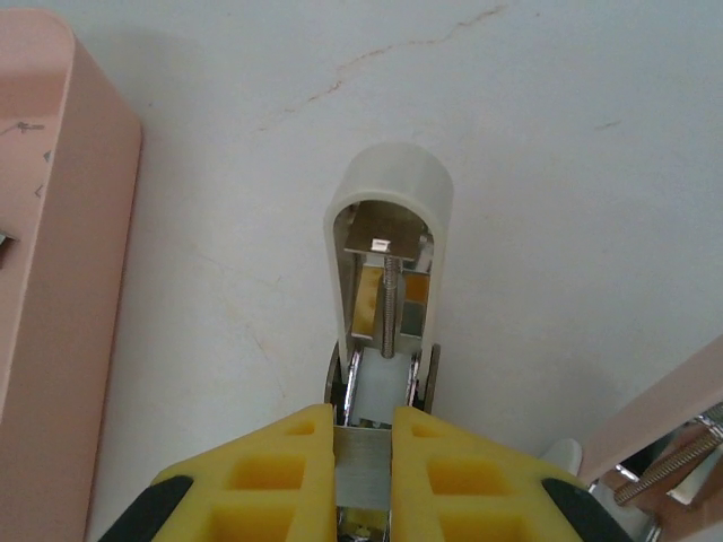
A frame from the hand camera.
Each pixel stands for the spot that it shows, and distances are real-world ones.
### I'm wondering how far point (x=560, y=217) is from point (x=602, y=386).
approx. 5.2 centimeters

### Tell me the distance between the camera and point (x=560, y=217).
approx. 13.9 centimeters

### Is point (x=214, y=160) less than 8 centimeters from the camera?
nope

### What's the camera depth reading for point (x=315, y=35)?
approx. 17.2 centimeters

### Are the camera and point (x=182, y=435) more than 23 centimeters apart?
nope

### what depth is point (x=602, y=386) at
approx. 12.4 centimeters

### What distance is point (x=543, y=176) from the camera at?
approx. 14.3 centimeters

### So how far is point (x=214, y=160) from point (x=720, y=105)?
approx. 17.1 centimeters

